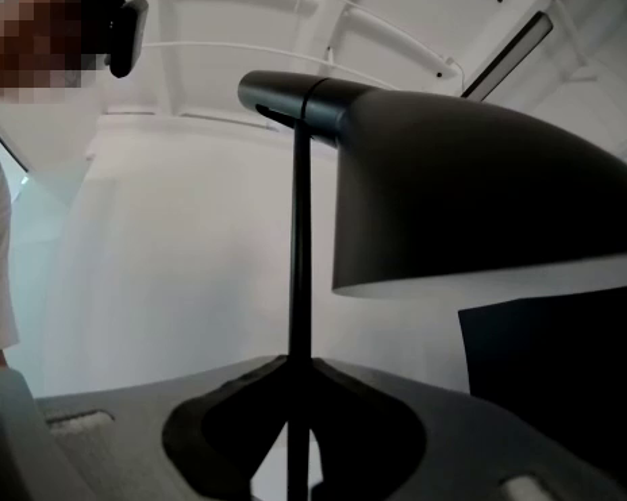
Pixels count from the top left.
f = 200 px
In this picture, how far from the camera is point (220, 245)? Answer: 5.1 feet from the camera.
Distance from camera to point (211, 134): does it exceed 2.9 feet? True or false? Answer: True.
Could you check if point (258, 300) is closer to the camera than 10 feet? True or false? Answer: True.
